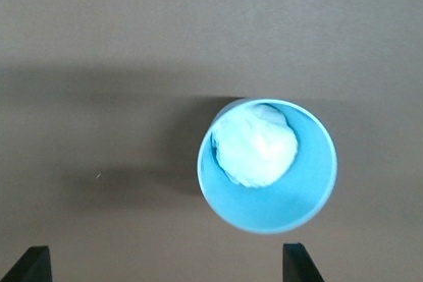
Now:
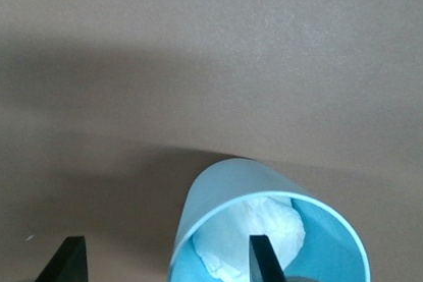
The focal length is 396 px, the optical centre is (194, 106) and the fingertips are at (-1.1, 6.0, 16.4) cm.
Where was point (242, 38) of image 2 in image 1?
[237, 8]
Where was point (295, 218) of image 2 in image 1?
[289, 132]
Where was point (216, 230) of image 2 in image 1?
[232, 147]
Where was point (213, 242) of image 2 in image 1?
[231, 156]
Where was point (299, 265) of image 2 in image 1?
[295, 172]
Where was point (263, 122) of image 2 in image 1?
[260, 69]
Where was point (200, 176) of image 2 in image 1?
[217, 114]
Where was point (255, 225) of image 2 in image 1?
[260, 140]
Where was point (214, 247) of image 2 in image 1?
[232, 159]
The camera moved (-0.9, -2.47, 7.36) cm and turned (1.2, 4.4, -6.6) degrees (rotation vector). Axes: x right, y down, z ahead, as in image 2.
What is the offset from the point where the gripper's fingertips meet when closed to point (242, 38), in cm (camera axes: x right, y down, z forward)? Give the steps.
Same point in image 1: (237, 8)
Lens distortion: small
Without the rotation = (237, 8) rotated by (-1.2, -4.4, 6.6) degrees = (217, 21)
Parallax in x = 217 - 242 = -25 px
Pixels from centre = 217 - 194 = 23 px
Depth = (focal length * move right - pixels from centre * move ahead) / parallax = (396 * (-0.9) - 23 * 7.36) / (-25) = (-356.4 - 169.28) / (-25) = -525.68 / (-25) = 21.0 cm
Right of the camera = (x - centre x) * depth / focal length = (242 - 194) * 21.0 / 396 = 2.5 cm
Down from the camera = (y - centre y) * depth / focal length = (38 - 106) * 21.0 / 396 = -3.6 cm
From the fingertips = (right, down, depth) - fingertips = (2.5, -3.6, 21.0) - (-1.1, 6.0, 16.4) = (3.6, -9.6, 4.6) cm
Is that point where the fingertips would close? no
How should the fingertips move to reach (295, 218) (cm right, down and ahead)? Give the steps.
Same point in image 1: (289, 132)
Lens distortion: small
Without the rotation = (289, 132) rotated by (-1.2, -4.4, 6.6) degrees = (254, 149)
Parallax in y = 149 - 218 = -69 px
Pixels from centre = 149 - 106 = 43 px
Depth = (focal length * move down - pixels from centre * move ahead) / parallax = (396 * (-2.47) - 43 * 7.36) / (-69) = (-978.12 - 316.48) / (-69) = -1294.6 / (-69) = 18.8 cm
Right of the camera = (x - centre x) * depth / focal length = (295 - 194) * 18.8 / 396 = 4.8 cm
Down from the camera = (y - centre y) * depth / focal length = (218 - 106) * 18.8 / 396 = 5.3 cm
From the fingertips = (right, down, depth) - fingertips = (4.8, 5.3, 18.8) - (-1.1, 6.0, 16.4) = (5.9, -0.7, 2.4) cm
Is that point where the fingertips would close? no
